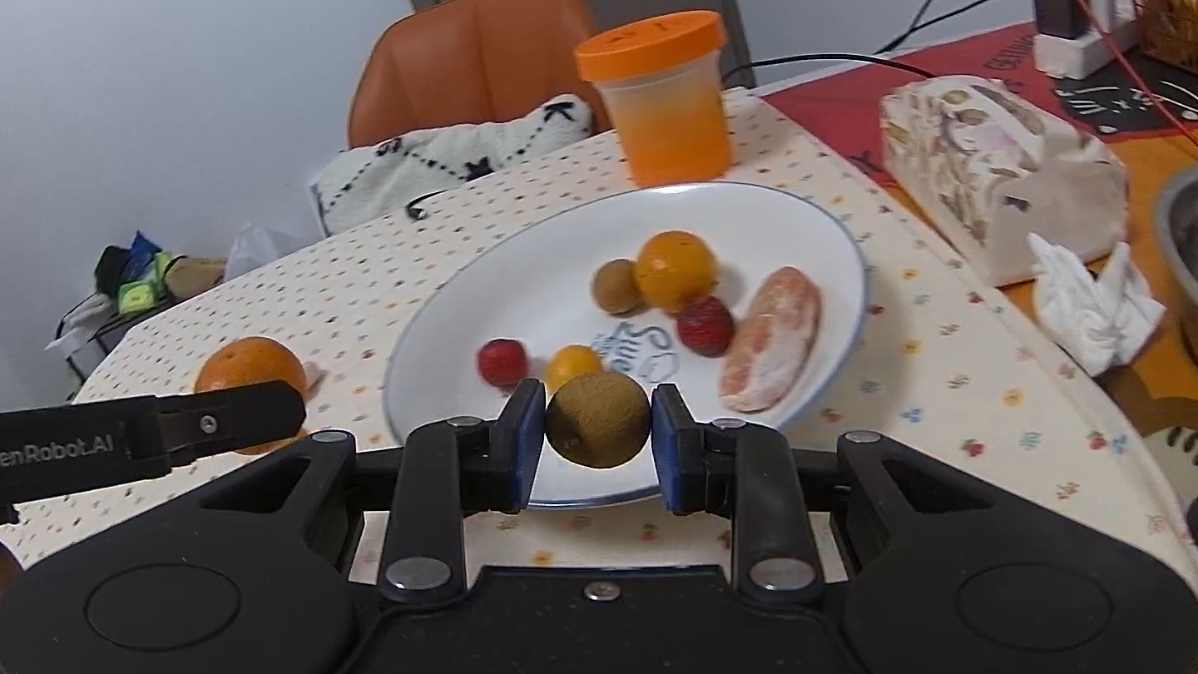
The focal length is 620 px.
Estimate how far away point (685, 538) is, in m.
0.189
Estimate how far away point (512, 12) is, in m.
0.924
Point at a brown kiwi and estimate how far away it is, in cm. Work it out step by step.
Position in the image: (600, 411)
Endpoints: (597, 374), (597, 468)
Span in the image = 468 - 374 = 94 px
Real span ≈ 1.9 cm
Depth = focal length × real span / span in the image = 620 × 1.9 / 94 = 12.5 cm
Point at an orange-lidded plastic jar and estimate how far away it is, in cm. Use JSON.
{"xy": [650, 70], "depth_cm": 37.5}
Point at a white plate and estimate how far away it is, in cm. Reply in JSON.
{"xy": [526, 287], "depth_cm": 32.4}
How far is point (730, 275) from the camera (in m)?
0.290
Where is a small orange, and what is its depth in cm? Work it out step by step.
Position in the image: (674, 265)
Endpoints: (640, 290), (708, 248)
Span in the image = √((708 - 640)² + (290 - 248)²) = 80 px
Real span ≈ 3.6 cm
Depth = focal length × real span / span in the image = 620 × 3.6 / 80 = 27.9 cm
